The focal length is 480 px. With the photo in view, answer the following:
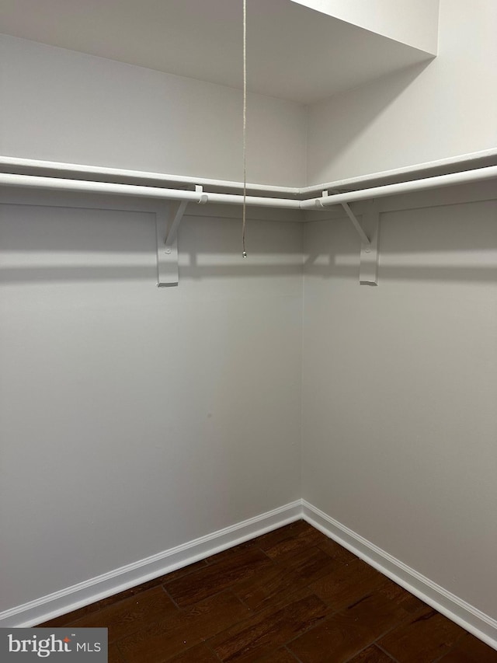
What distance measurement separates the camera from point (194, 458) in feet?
6.72

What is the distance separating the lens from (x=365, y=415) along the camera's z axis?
2035 mm

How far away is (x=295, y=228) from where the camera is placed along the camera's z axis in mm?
2236

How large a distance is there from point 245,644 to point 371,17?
2.08 meters

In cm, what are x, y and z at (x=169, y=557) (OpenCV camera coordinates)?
(-33, 96, 201)

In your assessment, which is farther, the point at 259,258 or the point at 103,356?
the point at 259,258

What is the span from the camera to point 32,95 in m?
1.54

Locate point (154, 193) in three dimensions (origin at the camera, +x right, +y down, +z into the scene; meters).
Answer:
(-0.31, -0.45, 1.56)

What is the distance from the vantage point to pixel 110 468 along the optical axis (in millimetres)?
1847

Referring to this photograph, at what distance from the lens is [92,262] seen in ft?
5.63

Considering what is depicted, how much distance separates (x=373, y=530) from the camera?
2.04m

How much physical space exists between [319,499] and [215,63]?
1.94 metres

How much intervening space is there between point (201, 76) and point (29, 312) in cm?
109

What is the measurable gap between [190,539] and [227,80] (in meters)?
1.91

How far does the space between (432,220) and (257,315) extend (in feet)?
2.74

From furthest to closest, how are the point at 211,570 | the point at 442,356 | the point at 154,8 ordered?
1. the point at 211,570
2. the point at 442,356
3. the point at 154,8

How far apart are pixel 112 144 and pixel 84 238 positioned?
0.35m

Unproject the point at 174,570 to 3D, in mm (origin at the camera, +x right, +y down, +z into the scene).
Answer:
(-313, 1011, 2012)

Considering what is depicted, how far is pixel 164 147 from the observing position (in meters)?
1.81

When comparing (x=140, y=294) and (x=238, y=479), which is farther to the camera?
(x=238, y=479)

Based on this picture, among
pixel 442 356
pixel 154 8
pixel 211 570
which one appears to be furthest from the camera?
pixel 211 570

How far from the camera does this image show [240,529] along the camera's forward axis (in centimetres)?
221
